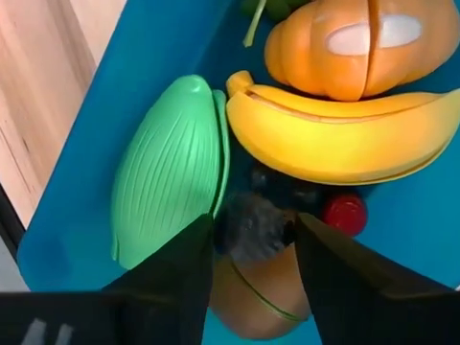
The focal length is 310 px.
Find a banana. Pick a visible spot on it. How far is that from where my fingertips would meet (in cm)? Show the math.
Where the fingertips would meet: at (258, 226), depth ~ 10.9 cm
Banana: at (363, 142), depth ~ 11.3 cm
Forward = object depth - fingertip depth = 11.3 - 10.9 = 0.4 cm
Right of the fingertips ~ 3.9 cm
Down from the fingertips ~ -3.0 cm
Straight-line distance = sqrt(forward**2 + right**2 + down**2) = sqrt(0.4**2 + 3.9**2 + (-3.0)**2) = 4.9 cm
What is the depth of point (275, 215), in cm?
10.1
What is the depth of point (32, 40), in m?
0.161
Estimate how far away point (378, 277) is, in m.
0.061
